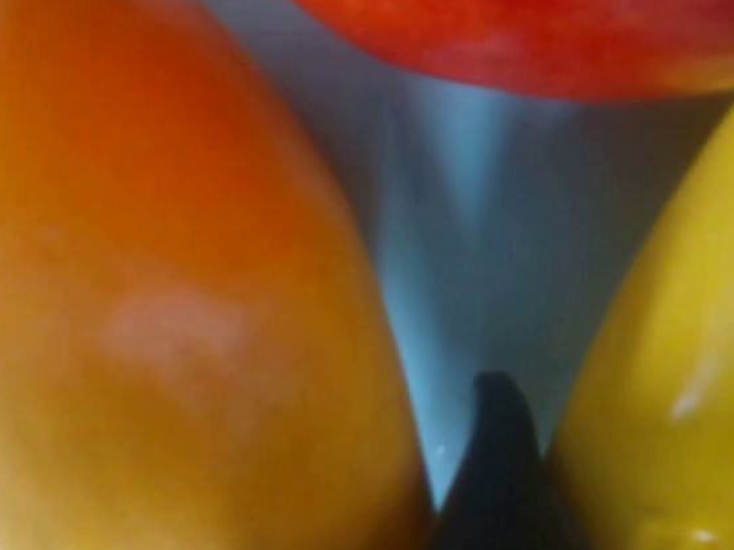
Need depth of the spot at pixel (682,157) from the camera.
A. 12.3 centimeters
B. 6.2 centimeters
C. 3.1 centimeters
A.
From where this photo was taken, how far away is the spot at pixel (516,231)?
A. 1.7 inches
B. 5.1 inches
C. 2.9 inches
B.
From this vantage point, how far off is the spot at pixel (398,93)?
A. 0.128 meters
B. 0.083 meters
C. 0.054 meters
A.
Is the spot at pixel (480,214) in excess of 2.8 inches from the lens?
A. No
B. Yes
B.
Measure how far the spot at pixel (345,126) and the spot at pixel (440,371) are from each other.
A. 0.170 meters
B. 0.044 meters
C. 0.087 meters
B.
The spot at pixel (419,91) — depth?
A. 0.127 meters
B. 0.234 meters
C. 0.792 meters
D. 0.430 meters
A.
